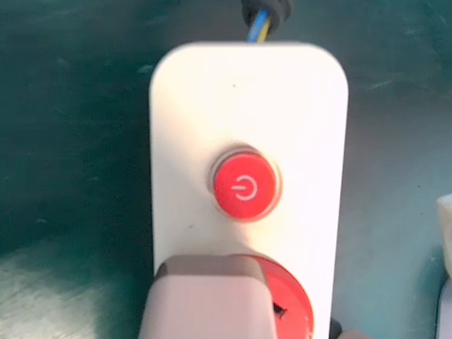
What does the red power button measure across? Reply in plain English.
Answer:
The physical width of the red power button comes out to 14mm.
